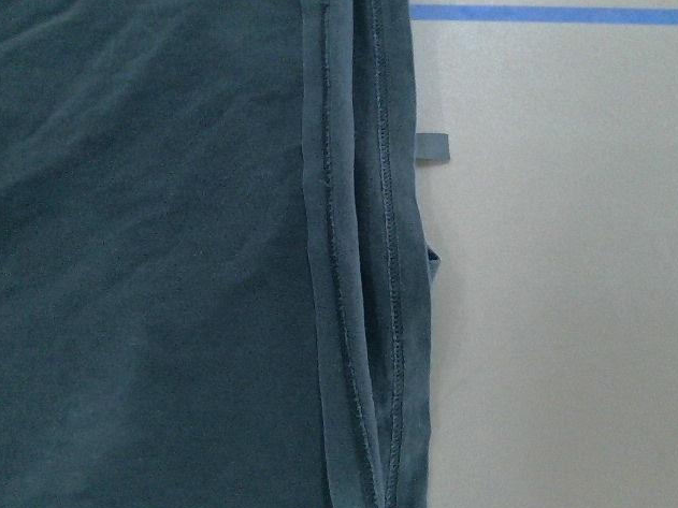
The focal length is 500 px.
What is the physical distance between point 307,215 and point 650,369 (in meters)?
0.20

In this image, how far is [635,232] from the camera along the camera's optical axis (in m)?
0.27

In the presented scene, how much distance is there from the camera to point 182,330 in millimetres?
259

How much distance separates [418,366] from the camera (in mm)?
257

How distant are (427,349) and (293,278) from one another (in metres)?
0.08

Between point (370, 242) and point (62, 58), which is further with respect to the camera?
point (62, 58)

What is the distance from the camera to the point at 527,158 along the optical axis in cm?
28.0

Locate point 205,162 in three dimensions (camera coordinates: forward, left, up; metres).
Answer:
(0.275, 0.074, 0.051)

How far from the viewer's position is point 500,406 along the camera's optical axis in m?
0.26

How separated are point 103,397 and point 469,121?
247 mm

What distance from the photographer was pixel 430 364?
262mm

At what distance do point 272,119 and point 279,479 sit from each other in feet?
0.63

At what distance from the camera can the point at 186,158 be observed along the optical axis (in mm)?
275

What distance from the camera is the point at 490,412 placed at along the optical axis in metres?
0.26

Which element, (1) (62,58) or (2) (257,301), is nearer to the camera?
(2) (257,301)

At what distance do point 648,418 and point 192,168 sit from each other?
0.28 m

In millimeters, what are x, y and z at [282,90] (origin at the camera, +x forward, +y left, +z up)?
(282, 32, 93)

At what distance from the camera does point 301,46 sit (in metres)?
0.29

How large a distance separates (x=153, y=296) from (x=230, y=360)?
0.05 m

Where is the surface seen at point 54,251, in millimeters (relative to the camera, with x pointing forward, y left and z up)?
(266, 152, 1)
